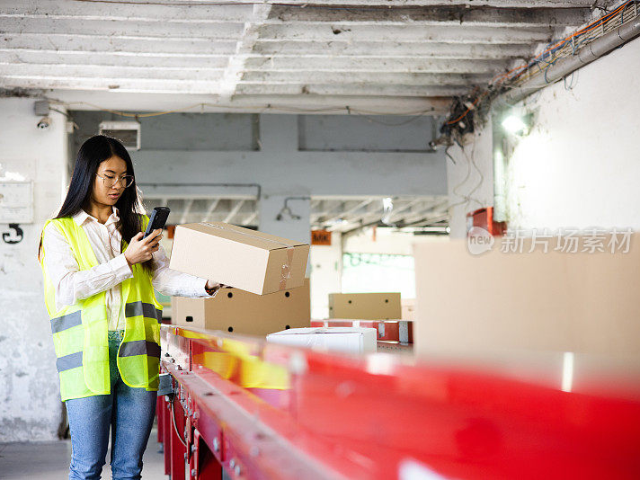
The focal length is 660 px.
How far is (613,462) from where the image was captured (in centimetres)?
71

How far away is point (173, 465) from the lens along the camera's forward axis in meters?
3.11

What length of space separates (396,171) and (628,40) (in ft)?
11.1

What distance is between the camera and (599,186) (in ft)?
13.8

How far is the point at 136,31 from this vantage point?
4275 mm

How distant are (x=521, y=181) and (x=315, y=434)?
14.1ft

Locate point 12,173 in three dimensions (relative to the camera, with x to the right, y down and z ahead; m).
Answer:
(-2.59, -0.55, 5.51)

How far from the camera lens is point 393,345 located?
3.23 meters

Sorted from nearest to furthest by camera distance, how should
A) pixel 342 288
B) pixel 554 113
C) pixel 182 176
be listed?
pixel 554 113 < pixel 182 176 < pixel 342 288

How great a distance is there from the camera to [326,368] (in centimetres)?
112

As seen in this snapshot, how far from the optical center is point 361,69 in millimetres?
5081

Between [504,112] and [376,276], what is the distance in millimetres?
14266

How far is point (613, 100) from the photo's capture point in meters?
4.05

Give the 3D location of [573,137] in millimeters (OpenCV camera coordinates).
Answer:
(1709, -693, 4487)

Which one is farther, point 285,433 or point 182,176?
point 182,176

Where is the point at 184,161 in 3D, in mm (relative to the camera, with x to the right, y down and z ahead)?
(-1404, -816, 6838)

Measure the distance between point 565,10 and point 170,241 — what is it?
393 inches

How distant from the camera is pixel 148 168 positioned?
22.2ft

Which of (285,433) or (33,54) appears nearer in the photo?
(285,433)

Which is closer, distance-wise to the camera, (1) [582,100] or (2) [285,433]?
(2) [285,433]

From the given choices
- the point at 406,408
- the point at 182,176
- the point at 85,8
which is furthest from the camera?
the point at 182,176

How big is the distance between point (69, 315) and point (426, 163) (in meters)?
5.52

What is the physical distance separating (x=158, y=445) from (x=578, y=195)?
3617mm
